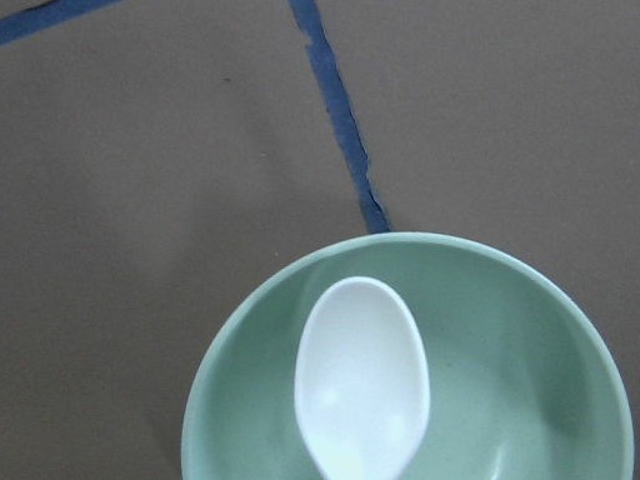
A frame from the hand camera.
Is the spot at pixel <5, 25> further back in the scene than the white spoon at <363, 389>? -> Yes
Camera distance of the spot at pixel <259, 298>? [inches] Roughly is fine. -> Approximately 7 in.
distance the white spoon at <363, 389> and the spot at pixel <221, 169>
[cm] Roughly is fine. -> Approximately 11 cm.
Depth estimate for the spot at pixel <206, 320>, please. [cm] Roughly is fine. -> I'd estimate 23 cm.
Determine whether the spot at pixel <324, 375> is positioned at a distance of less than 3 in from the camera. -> No
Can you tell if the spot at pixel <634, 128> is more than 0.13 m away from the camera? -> Yes
